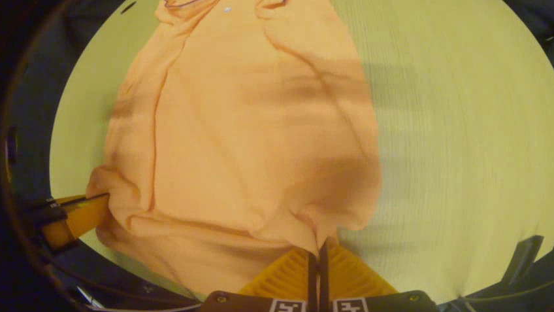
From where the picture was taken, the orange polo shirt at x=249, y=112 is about 16.2 centimeters away.
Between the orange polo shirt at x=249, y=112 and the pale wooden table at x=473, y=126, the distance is 20.2 centimeters.
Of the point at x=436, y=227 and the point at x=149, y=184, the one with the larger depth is the point at x=149, y=184.
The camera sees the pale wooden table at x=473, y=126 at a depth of 12.7 centimeters.
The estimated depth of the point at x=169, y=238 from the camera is 16.3 centimeters.
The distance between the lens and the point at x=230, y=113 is 16.5 centimeters.
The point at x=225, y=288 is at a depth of 14.7 centimeters.
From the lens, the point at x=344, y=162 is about 14.3 centimeters away.
